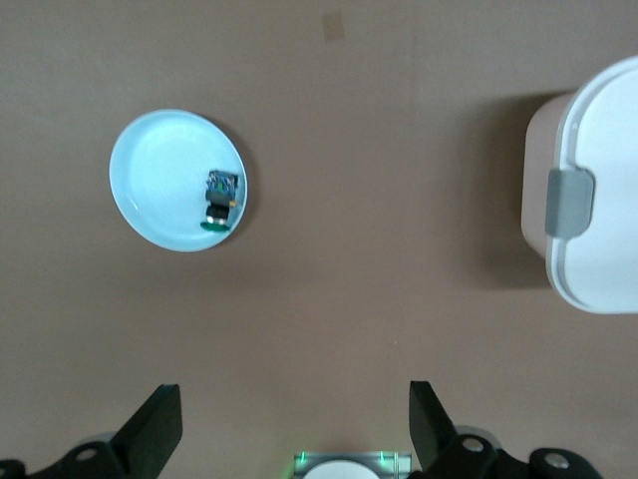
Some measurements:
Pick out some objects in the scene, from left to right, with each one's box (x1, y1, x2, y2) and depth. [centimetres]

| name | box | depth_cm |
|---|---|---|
| light blue plate | [110, 110, 247, 251] | 51.8 |
| small toy figure | [200, 171, 238, 232] | 49.6 |
| white lidded plastic container | [521, 57, 638, 313] | 34.8 |

